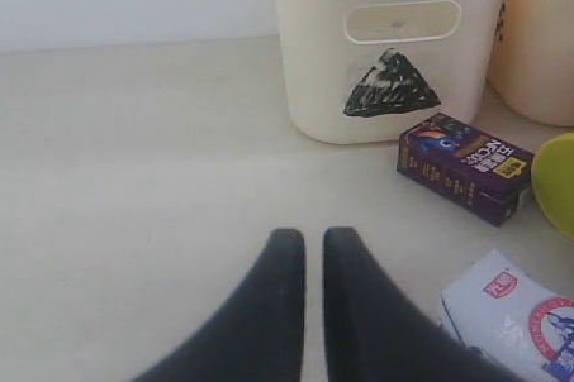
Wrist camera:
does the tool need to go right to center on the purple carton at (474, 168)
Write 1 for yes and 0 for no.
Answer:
1
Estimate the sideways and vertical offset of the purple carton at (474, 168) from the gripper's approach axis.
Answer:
right: 10.0 cm / down: 9.2 cm
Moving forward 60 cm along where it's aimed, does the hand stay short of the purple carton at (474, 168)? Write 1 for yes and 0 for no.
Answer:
0
